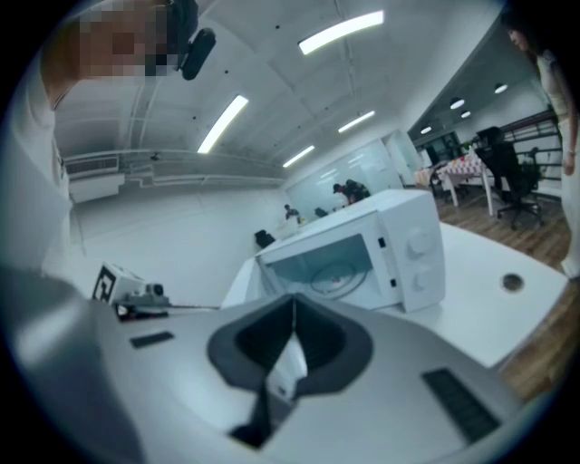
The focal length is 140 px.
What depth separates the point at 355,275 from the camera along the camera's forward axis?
42.3 centimetres

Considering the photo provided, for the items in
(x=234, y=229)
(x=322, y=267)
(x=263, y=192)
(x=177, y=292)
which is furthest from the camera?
(x=263, y=192)

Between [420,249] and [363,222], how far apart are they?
0.11 m

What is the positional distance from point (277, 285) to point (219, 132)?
2435mm

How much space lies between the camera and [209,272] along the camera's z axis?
259.5cm

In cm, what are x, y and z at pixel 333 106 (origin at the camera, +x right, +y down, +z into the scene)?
(127.0, -381.2, 334.6)

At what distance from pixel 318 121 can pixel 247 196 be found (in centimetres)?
335.2

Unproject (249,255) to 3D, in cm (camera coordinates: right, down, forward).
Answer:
(-118.2, 73.2, 356.5)

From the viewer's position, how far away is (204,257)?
8.609 feet

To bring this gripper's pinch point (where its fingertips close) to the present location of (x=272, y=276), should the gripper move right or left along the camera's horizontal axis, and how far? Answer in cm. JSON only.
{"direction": "left", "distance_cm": 5.8}

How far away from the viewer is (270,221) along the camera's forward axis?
4.68 metres

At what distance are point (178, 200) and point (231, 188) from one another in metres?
1.64

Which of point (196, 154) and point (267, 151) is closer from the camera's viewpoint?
point (196, 154)

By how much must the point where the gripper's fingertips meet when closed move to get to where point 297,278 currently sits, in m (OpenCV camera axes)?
(0.025, 0.153, 0.429)

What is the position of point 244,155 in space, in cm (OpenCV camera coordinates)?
(-168.9, -250.4, 423.5)

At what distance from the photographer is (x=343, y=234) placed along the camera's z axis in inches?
10.70

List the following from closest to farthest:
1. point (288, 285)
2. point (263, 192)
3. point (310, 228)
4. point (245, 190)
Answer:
point (310, 228) < point (288, 285) < point (245, 190) < point (263, 192)

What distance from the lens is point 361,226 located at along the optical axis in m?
0.25

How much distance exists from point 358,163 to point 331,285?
512.5cm

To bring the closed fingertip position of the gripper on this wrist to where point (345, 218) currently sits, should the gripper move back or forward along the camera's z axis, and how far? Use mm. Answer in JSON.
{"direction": "forward", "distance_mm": 182}

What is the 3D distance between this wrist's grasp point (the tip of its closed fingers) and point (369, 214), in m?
0.22

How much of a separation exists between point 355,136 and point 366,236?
216.98 inches

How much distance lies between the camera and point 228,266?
2987 millimetres

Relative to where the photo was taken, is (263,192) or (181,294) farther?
(263,192)

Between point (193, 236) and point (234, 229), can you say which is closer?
point (193, 236)

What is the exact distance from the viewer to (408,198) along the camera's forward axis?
0.19 m

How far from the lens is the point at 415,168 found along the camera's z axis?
10.885 feet
